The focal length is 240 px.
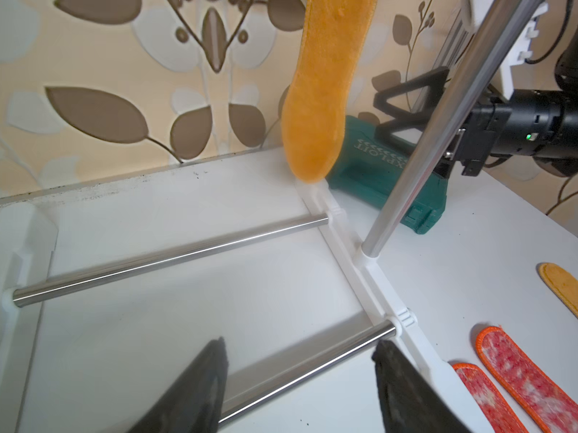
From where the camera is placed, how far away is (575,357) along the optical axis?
11.72 inches

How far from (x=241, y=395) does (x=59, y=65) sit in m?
0.418

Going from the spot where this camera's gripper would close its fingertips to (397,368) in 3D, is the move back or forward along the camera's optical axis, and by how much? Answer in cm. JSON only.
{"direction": "back", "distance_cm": 2.1}

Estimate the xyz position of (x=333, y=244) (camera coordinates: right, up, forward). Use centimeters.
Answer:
(6.6, -3.8, 34.7)

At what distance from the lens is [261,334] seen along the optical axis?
27.5 centimetres

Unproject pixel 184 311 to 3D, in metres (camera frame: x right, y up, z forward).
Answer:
(-0.117, -0.101, 0.282)

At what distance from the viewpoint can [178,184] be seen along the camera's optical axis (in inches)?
15.98

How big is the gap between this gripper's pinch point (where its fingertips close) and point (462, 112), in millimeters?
186

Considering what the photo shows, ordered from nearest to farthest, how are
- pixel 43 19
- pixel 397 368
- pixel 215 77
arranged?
pixel 397 368, pixel 43 19, pixel 215 77

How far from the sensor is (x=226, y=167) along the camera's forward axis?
0.451 meters

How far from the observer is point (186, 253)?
323mm

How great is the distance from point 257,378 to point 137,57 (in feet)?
1.345

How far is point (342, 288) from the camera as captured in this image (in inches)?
12.70

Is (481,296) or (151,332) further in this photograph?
(481,296)

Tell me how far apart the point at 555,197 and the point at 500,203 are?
158 millimetres

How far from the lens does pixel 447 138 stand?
0.182 meters

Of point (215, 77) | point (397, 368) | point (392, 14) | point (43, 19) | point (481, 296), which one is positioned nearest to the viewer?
point (397, 368)

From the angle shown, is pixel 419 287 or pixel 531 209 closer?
pixel 419 287

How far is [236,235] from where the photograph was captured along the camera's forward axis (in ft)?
1.163

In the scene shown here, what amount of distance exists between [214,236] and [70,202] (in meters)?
0.207

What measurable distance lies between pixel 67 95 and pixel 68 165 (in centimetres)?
10.0

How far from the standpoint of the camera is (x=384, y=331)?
0.259m

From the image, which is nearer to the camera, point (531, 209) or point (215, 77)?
point (215, 77)

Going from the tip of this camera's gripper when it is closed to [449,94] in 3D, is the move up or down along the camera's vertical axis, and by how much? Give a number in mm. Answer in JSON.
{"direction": "up", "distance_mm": 133}

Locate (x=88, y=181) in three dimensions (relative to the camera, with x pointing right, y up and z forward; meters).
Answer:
(-0.321, 0.053, 0.407)

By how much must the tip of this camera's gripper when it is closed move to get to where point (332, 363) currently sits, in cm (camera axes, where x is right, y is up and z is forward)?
(4.2, -9.8, 16.1)

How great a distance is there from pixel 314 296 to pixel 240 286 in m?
0.096
